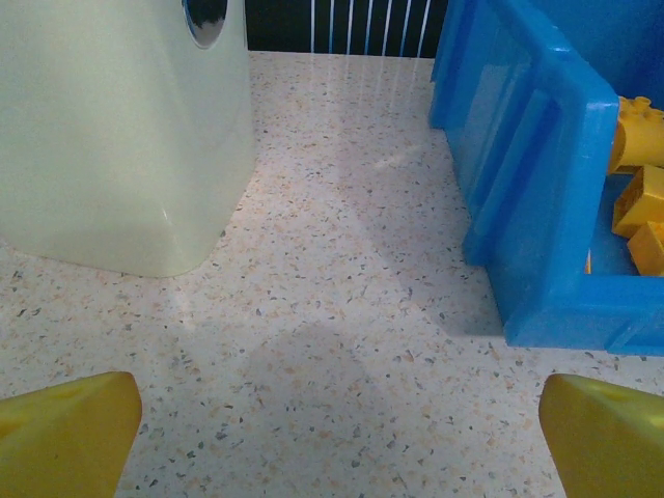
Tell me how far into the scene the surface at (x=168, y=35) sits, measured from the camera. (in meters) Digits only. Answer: 0.136
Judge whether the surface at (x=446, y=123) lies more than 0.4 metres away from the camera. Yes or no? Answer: No
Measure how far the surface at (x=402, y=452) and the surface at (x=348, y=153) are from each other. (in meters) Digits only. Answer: 0.197
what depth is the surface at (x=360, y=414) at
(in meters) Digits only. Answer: 0.164
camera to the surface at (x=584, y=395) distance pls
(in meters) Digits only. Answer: 0.077
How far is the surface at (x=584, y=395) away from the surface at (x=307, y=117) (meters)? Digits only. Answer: 0.280
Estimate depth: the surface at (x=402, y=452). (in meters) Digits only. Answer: 0.155
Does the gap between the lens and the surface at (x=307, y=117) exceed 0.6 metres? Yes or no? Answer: No
